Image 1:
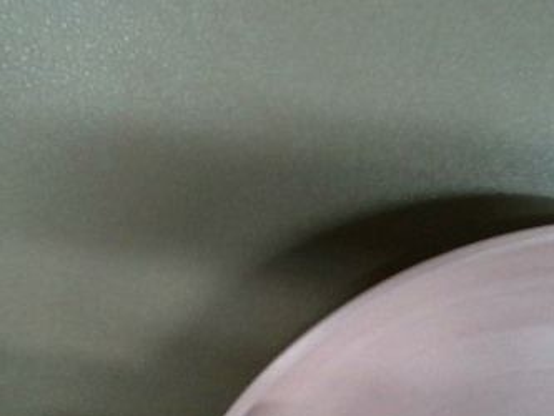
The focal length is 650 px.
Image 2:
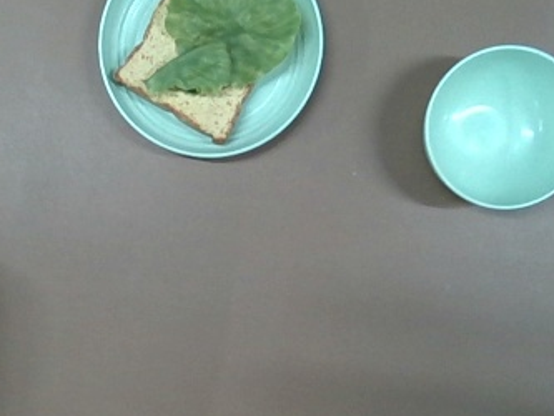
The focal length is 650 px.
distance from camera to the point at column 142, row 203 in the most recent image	59.4 cm
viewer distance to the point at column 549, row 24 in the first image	15.3 cm
